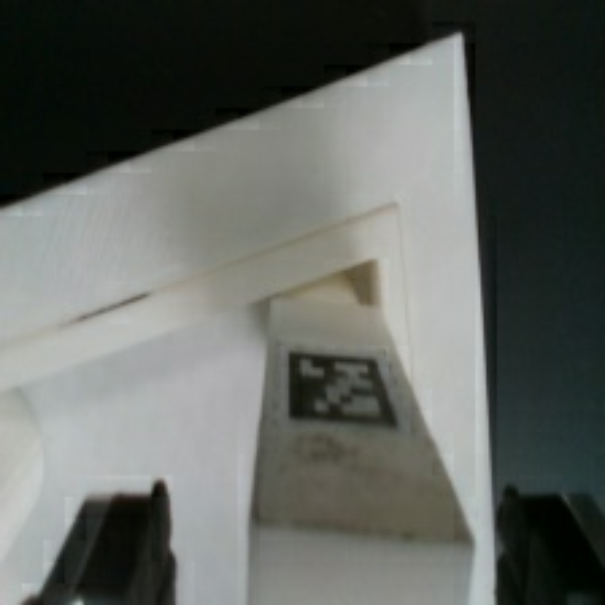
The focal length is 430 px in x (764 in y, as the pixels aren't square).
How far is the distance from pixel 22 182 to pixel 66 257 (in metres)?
0.04

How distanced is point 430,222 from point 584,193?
0.07 m

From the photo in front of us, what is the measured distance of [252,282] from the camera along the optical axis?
11.7cm

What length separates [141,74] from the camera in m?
0.13

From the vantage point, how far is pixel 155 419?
149mm

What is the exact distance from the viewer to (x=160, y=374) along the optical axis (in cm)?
14.6

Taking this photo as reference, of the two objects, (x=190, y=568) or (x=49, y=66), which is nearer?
(x=49, y=66)

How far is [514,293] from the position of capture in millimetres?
147

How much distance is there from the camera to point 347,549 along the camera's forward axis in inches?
2.28

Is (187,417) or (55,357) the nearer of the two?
(55,357)

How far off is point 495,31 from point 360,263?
0.205 feet

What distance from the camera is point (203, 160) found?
111 millimetres

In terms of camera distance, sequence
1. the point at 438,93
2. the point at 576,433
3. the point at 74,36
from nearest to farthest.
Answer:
the point at 438,93 → the point at 74,36 → the point at 576,433

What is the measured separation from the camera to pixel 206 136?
0.363 ft

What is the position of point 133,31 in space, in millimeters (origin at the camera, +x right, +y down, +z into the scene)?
(-53, -46, 131)

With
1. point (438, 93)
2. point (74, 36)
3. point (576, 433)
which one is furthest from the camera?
point (576, 433)

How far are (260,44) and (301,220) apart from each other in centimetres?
4.0

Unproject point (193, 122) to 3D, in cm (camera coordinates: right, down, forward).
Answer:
(-3.6, -3.1, 13.6)

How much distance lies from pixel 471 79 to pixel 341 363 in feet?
0.25

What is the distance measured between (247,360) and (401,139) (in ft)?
0.22

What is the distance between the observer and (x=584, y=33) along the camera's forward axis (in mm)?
135

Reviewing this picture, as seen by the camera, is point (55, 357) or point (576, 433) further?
point (576, 433)

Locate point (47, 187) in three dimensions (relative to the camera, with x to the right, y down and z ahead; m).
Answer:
(-0.084, -0.020, 0.138)
